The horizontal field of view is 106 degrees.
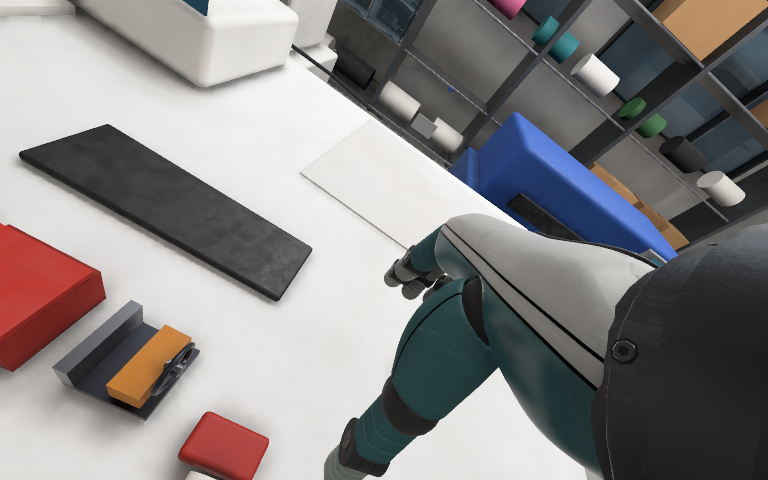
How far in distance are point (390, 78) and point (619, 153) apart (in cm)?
314.5

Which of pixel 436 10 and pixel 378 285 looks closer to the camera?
pixel 378 285

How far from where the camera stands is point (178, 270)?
0.578 m

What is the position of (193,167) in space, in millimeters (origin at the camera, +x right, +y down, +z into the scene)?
(-489, -186, 744)

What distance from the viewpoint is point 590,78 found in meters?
2.837

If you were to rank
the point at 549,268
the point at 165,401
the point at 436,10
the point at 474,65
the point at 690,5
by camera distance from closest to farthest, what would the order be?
the point at 549,268 < the point at 165,401 < the point at 690,5 < the point at 436,10 < the point at 474,65

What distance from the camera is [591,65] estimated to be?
9.104ft

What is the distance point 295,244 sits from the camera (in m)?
0.738

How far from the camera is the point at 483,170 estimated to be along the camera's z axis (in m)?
2.094

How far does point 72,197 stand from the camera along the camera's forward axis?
0.558 m

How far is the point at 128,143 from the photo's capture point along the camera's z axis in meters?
0.664

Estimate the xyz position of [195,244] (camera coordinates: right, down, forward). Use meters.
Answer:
(-0.393, 0.009, 0.605)

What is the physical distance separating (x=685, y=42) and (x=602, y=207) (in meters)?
2.015

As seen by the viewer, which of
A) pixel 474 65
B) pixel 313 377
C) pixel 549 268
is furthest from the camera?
pixel 474 65

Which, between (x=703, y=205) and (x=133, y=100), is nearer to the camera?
(x=133, y=100)

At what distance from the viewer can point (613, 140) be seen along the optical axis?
3.016 m

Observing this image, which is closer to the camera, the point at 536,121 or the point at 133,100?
the point at 133,100

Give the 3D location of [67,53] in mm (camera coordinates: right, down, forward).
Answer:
(-822, -485, 753)

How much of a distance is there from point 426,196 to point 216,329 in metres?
0.959

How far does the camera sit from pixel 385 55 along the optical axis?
3.764 m

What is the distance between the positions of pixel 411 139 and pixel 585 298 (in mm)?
3750

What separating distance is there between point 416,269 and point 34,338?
543mm

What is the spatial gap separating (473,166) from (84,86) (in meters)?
2.127
